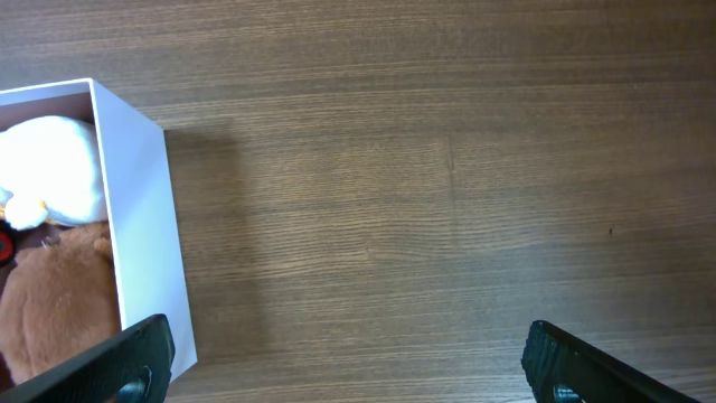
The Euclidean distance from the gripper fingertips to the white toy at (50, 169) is 0.229 m.
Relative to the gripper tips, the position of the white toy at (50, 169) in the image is higher.
